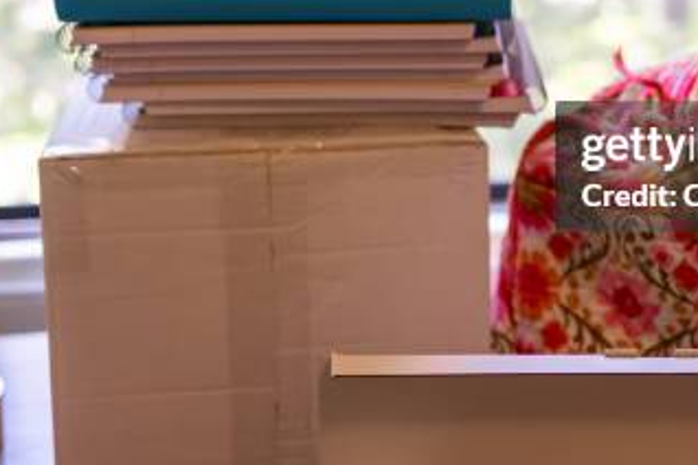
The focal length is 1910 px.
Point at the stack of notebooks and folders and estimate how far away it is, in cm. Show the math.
Location: (301, 20)
Edges: (60, 16), (521, 29)
Apparent size = sqrt((521 - 60)^2 + (29 - 16)^2) = 461 px
Physical size: about 28.3 cm
Distance = focal length * physical size / apparent size = 1910 * 28.3 / 461 = 117.3 cm
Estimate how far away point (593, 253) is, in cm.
129.8
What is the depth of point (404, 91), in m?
1.18
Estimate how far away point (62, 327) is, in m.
1.17
